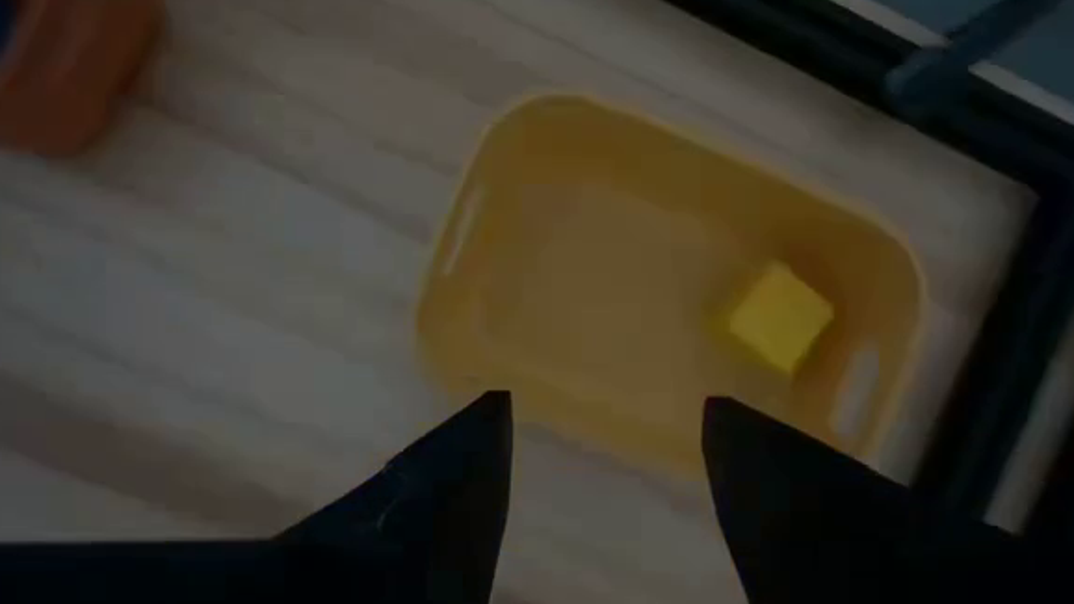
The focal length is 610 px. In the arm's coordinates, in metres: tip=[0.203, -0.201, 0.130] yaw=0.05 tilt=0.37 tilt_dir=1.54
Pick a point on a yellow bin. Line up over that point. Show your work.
Yellow bin: at (664, 311)
Going straight down, the gripper lands at: (572, 362)
Offset right in the image ~ 0.037 m
Offset up in the image ~ 0.021 m
Image right, in the arm's axes = (cos(yaw), sin(yaw)) = (cos(0.05), sin(0.05)) = (0.999, 0.050)
Image up, in the arm's axes = (-sin(yaw), cos(yaw)) = (-0.050, 0.999)
Move = offset right * image right + offset up * image up = 0.037 * (0.999, 0.050) + 0.021 * (-0.050, 0.999) = (0.036, 0.023) m
Goal = tip + move = (0.203, -0.201) + (0.036, 0.023) = (0.239, -0.178) m
Length of the move = sqrt(0.036**2 + 0.023**2) = 0.043 m
Lined up already (within 0.02 m)? 0.043 >= 0.02, so no
